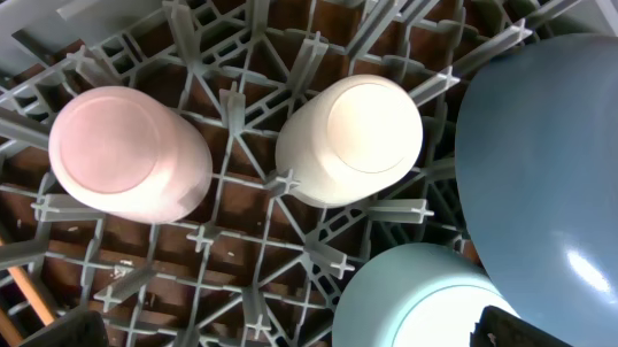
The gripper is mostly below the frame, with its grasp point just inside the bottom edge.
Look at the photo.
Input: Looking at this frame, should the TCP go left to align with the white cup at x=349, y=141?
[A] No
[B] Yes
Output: A
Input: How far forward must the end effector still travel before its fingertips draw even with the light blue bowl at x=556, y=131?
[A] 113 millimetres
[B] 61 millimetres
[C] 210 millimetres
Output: A
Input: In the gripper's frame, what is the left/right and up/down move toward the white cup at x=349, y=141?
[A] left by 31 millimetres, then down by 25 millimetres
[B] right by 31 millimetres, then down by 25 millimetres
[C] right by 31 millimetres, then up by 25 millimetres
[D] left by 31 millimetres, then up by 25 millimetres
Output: C
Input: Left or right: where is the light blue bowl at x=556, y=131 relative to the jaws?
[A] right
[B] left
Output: A
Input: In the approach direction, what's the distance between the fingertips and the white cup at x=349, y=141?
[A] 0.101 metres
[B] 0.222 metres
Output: A
